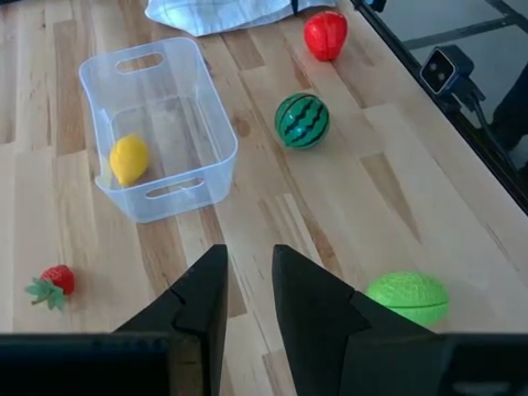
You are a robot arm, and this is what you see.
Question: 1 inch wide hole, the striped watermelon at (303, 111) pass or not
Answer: no

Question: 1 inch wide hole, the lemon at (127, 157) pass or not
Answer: no

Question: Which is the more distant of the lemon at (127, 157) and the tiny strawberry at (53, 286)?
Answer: The lemon is deeper.

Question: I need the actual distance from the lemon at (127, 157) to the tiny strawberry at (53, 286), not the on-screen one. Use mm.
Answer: Approximately 151 millimeters.

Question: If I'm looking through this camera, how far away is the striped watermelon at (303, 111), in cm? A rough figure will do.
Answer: Maybe 39 centimeters.

